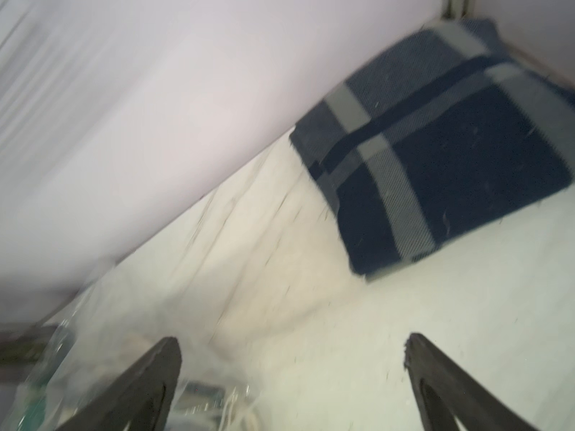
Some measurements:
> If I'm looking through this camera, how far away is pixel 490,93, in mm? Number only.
242
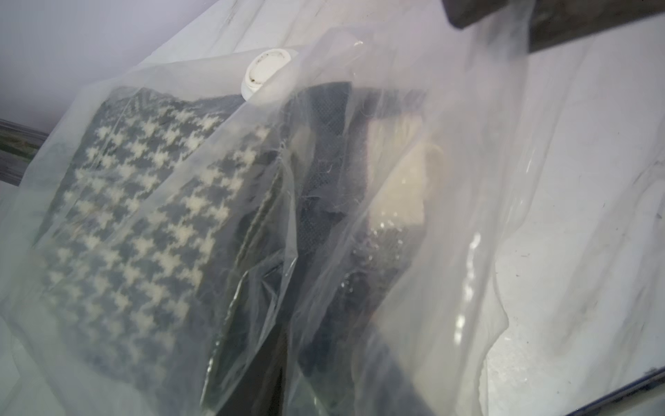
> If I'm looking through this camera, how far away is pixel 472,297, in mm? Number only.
226
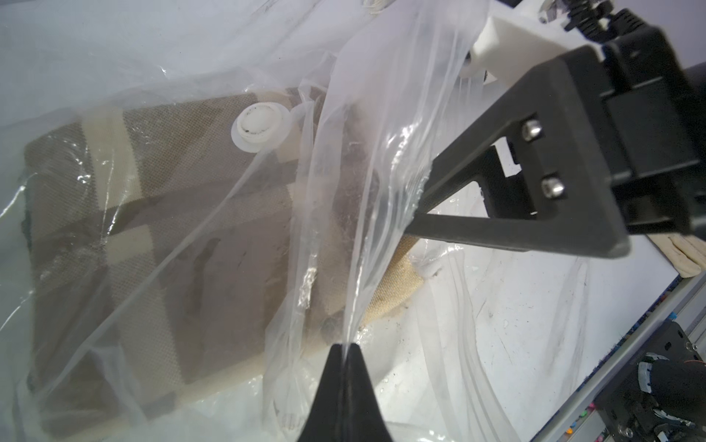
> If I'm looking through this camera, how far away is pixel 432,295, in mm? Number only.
308
